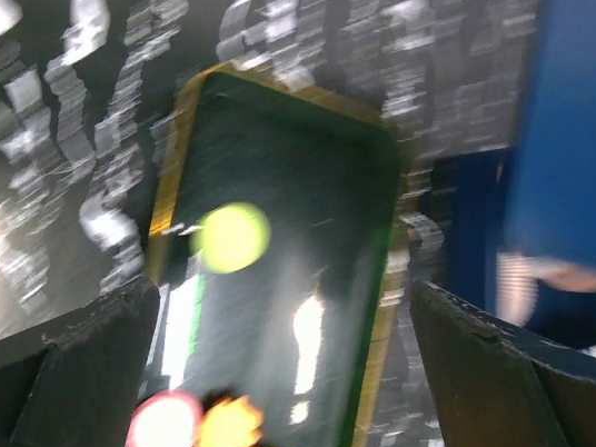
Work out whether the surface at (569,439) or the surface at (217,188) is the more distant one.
the surface at (217,188)
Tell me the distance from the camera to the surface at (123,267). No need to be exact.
27 centimetres
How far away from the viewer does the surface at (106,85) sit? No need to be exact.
27 centimetres
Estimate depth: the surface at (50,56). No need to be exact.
25 centimetres
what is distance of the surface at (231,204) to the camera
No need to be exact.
30 centimetres
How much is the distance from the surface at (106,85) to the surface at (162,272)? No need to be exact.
12 centimetres
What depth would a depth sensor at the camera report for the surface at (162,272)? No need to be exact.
28 centimetres
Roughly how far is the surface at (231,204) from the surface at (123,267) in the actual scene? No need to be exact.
8 centimetres
